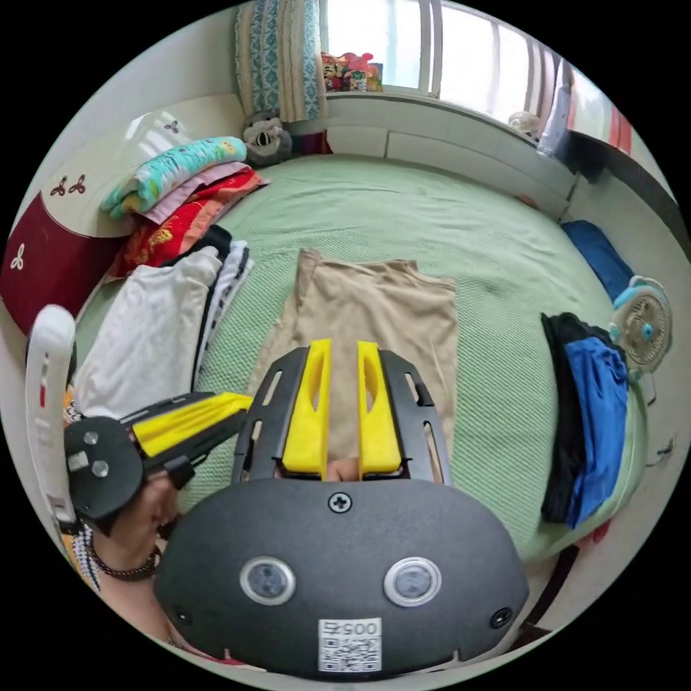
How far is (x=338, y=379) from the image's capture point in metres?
0.311

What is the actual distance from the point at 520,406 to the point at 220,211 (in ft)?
3.704

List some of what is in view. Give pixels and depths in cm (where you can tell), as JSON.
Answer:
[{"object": "curtained window", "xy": [403, 44]}, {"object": "plush toy", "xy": [266, 140]}, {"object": "small fan", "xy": [642, 324]}, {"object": "wide bed", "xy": [432, 209], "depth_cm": 65.3}]

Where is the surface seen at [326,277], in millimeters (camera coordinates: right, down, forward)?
(-43, -142, 379)

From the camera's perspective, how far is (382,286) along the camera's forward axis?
392mm

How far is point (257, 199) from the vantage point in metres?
0.701

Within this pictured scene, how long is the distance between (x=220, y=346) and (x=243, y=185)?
2.726 feet

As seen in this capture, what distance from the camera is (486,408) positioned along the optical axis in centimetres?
29.9

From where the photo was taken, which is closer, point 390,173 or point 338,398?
point 338,398

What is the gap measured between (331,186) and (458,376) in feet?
2.989

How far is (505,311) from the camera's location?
399 millimetres

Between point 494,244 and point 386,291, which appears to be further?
point 494,244

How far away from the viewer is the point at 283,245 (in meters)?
0.486

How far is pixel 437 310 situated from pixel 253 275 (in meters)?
0.422

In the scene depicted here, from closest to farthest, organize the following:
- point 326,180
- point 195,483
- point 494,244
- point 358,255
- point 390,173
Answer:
point 195,483 < point 358,255 < point 494,244 < point 326,180 < point 390,173

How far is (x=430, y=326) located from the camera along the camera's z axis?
0.352m

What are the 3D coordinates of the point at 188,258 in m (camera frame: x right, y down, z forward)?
(-0.323, -0.185, 0.304)

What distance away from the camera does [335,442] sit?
280 millimetres
